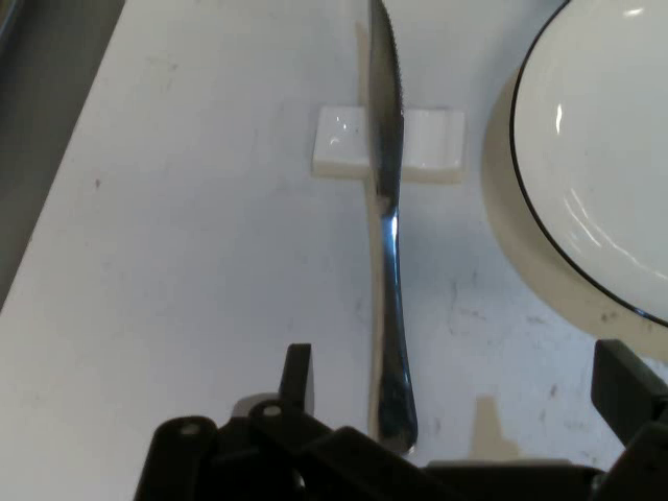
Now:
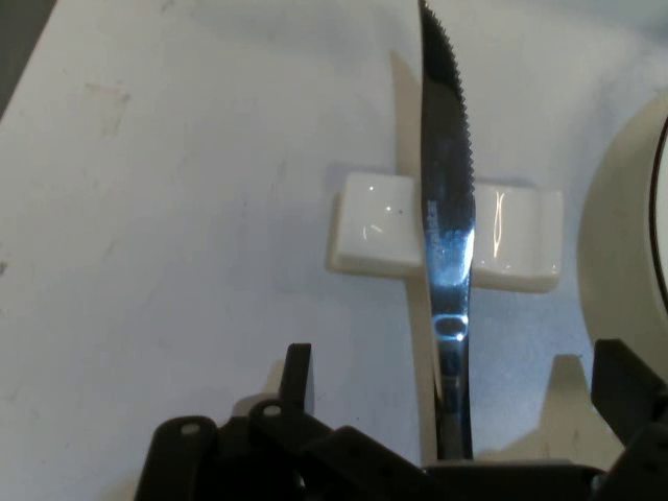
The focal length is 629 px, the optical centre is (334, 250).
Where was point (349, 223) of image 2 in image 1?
[321, 141]
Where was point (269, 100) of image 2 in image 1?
[271, 62]
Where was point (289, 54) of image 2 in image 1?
[285, 29]
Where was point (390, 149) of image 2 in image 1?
[355, 92]
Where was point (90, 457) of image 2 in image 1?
[160, 297]
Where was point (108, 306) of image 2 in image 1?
[167, 204]
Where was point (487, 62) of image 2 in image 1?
[424, 26]
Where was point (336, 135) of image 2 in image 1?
[317, 84]
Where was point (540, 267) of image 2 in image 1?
[447, 163]
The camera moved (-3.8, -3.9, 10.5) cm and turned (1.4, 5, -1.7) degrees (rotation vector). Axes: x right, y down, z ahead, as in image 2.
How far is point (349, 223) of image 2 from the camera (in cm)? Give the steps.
Same point in image 1: (321, 141)
Lens distortion: small
Without the rotation = (321, 141) rotated by (-1.4, -5, 1.7) degrees = (269, 155)
Disparity in x = 269 - 349 = -80 px
Pixels from centre = 269 - 334 = -65 px
Depth = (focal length × move right - pixels from centre × move ahead) / disparity = (629 × (-3.8) - (-65) × 10.5) / (-80) = (-2390.2 - (-682.5)) / (-80) = -1707.7 / (-80) = 21.3 cm
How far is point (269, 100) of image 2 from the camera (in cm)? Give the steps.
Same point in image 1: (271, 62)
Lens distortion: small
Without the rotation = (271, 62) rotated by (-1.4, -5, 1.7) degrees = (221, 74)
Disparity in x = 221 - 269 = -48 px
Pixels from centre = 221 - 334 = -113 px
Depth = (focal length × move right - pixels from centre × move ahead) / disparity = (629 × (-3.8) - (-113) × 10.5) / (-48) = (-2390.2 - (-1186.5)) / (-48) = -1203.7 / (-48) = 25.1 cm
